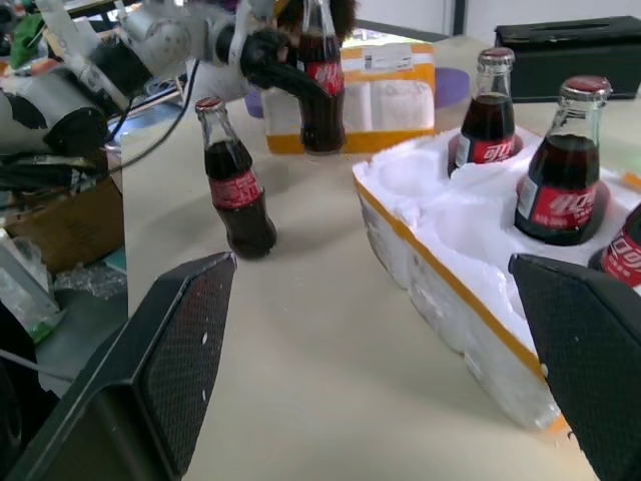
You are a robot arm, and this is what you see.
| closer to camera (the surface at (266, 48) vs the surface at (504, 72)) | the surface at (504, 72) |
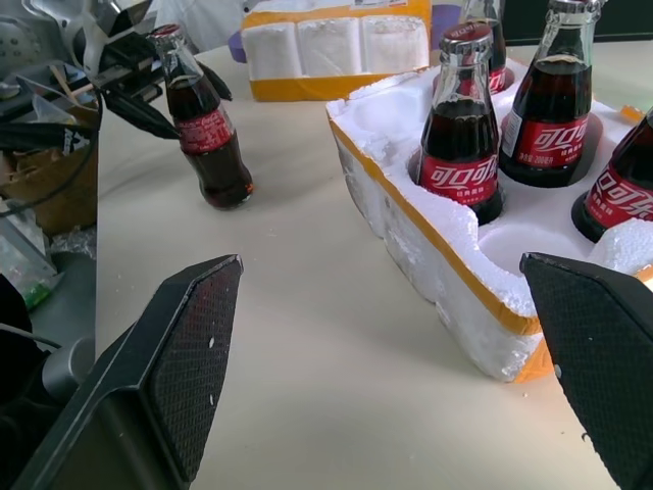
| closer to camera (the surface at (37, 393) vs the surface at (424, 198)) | the surface at (424, 198) |
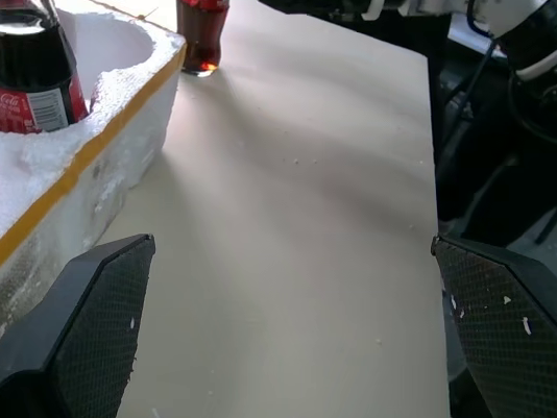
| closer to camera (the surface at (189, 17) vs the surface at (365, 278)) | the surface at (365, 278) |
